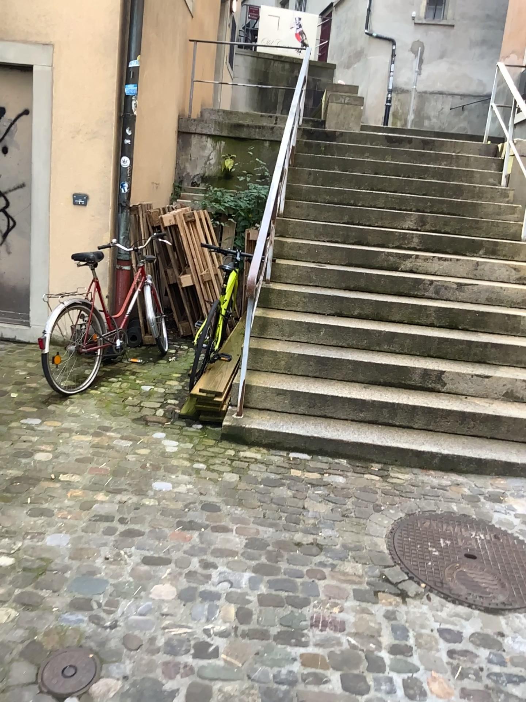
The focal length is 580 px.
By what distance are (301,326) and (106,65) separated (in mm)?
2495

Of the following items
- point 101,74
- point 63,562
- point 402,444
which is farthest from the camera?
point 101,74

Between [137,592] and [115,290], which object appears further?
[115,290]

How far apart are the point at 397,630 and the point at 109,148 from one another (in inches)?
155

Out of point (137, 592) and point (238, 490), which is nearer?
point (137, 592)

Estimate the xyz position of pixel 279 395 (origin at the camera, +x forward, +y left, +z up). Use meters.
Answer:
(3.87, -0.12, -0.34)

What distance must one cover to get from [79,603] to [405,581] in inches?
50.8

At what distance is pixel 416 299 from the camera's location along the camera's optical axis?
472 centimetres

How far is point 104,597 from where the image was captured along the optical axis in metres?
2.14

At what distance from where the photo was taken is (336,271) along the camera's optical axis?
4879mm

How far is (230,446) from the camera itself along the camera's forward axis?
346cm

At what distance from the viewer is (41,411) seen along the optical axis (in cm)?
365

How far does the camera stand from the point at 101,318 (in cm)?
437

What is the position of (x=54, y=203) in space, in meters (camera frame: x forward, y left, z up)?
(4.71, 1.67, 1.13)

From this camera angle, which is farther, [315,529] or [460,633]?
[315,529]

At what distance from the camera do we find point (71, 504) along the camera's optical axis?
2.69m

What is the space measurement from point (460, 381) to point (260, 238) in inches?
73.6

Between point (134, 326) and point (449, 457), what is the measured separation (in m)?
2.61

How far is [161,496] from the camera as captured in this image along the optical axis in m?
2.86

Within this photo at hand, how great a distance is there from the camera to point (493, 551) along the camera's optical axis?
2.70 metres

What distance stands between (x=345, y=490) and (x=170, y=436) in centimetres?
110

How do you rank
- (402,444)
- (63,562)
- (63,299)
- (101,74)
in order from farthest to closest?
(63,299) > (101,74) > (402,444) > (63,562)

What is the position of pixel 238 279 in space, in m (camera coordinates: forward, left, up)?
(4.82, 0.20, 0.53)
